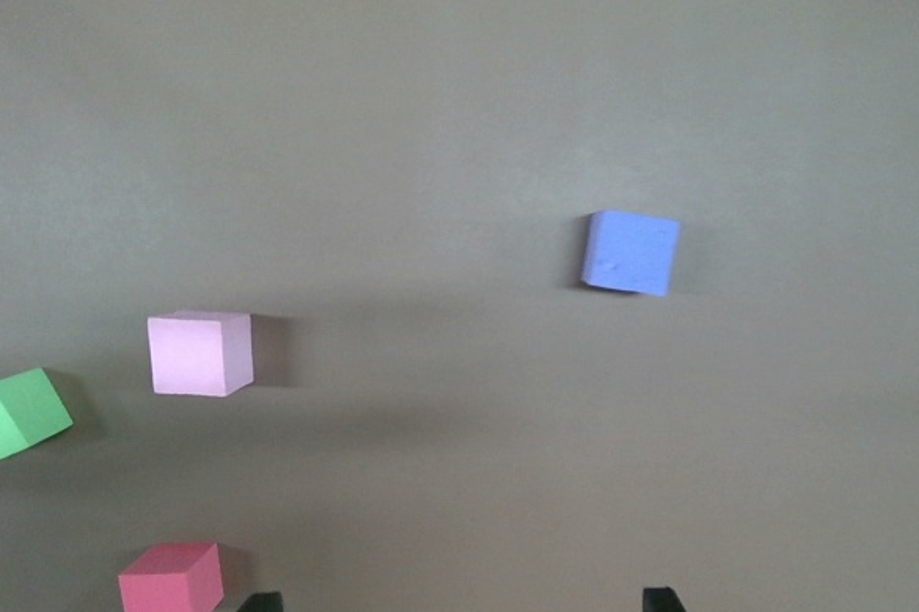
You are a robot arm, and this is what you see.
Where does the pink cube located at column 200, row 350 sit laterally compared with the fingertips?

23.3 cm left

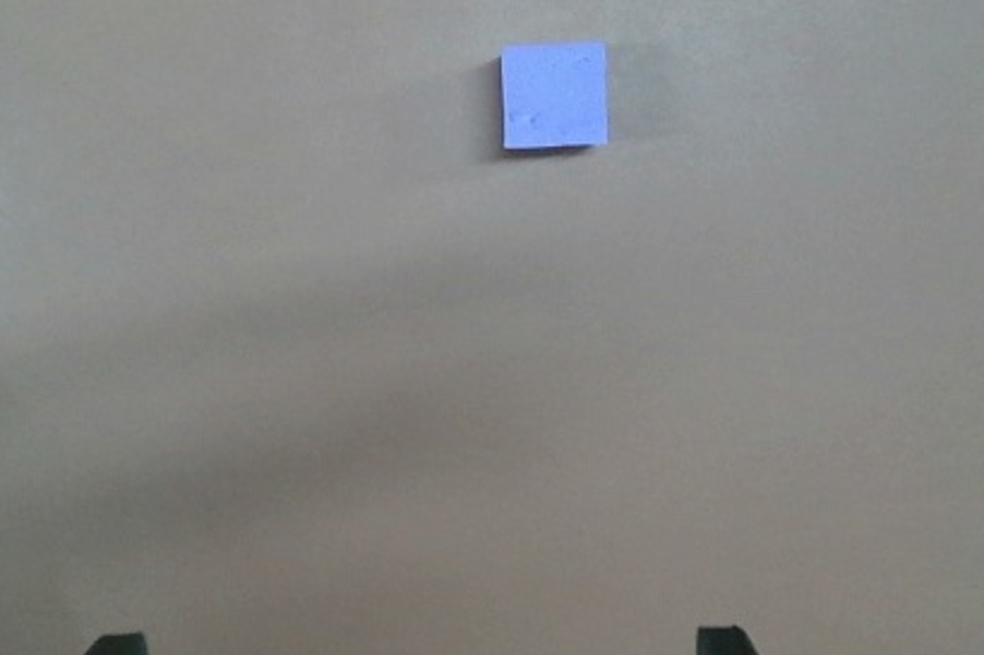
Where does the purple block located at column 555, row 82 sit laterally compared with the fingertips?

5.3 cm right

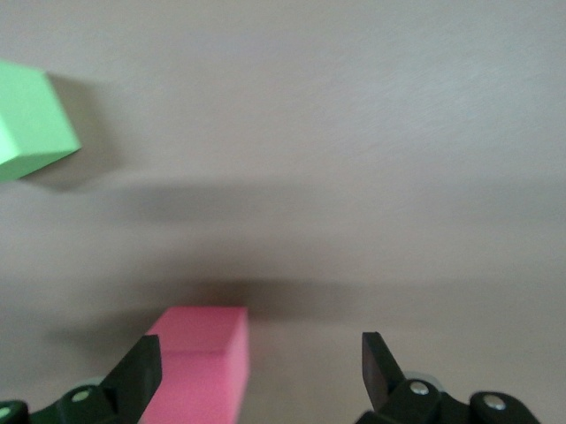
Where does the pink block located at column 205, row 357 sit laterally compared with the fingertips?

3.8 cm left

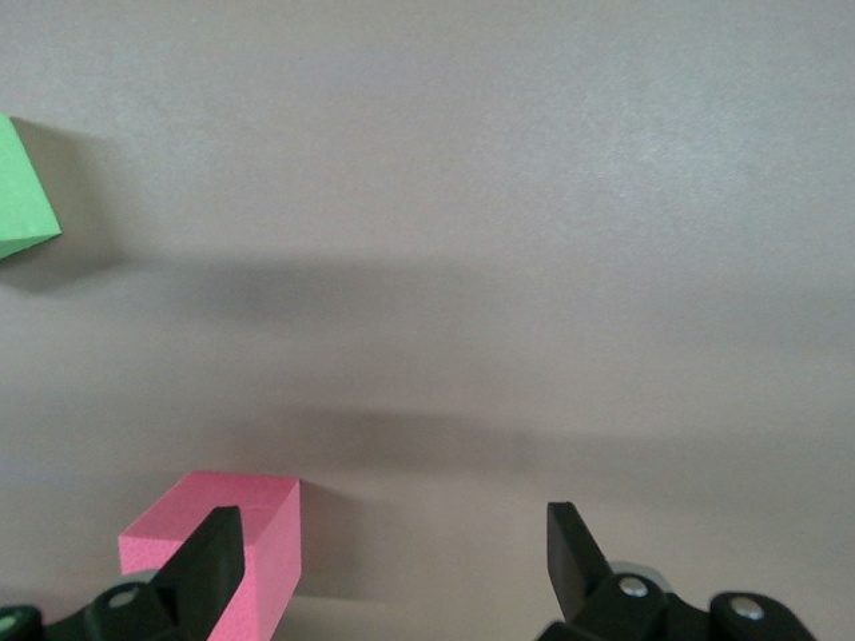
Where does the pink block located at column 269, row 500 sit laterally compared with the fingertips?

6.8 cm left

